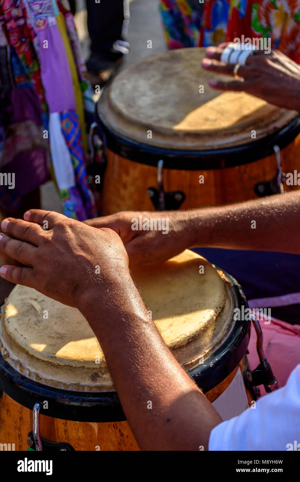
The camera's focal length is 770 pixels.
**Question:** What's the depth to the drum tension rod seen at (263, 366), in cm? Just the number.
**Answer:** 97.7

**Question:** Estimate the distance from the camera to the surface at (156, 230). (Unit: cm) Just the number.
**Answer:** 99.7

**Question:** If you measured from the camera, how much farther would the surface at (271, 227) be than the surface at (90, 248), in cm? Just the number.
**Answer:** 15.9

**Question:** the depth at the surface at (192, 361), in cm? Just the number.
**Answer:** 88.1

